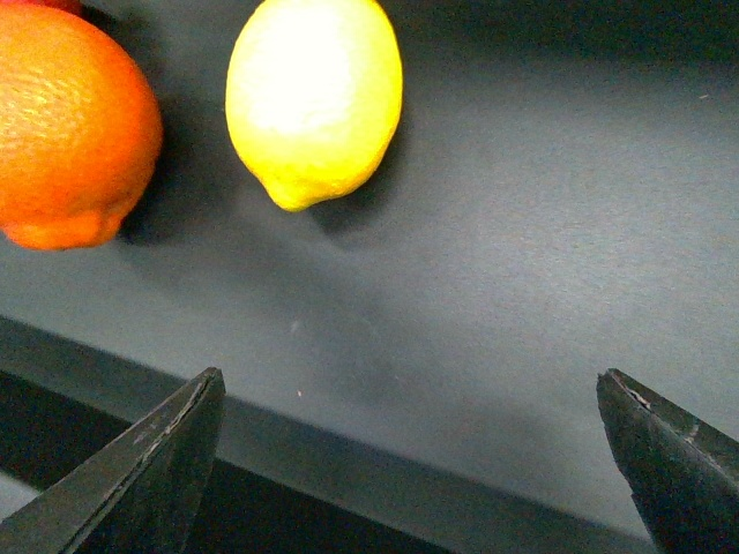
Q: Point to the lemon.
A: (314, 97)
Q: Taking 7 centimeters as the threshold, is the orange beyond it from the camera?
A: yes
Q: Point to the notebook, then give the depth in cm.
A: not in frame
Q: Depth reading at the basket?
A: no basket visible
